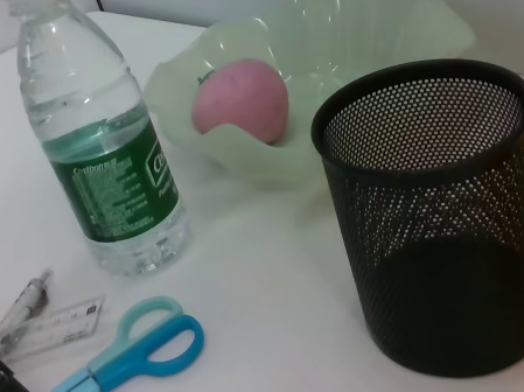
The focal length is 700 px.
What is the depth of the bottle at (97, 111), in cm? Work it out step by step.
Physical size ≈ 5.7 cm
Endpoints: (40, 140), (140, 91)
Apparent size = √((140 - 40)² + (140 - 91)²) = 111 px
Distance = focal length · physical size / apparent size = 700 · 5.7 / 111 = 35.9 cm
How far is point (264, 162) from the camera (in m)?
0.407
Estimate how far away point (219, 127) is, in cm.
39.4
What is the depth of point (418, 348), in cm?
28.3
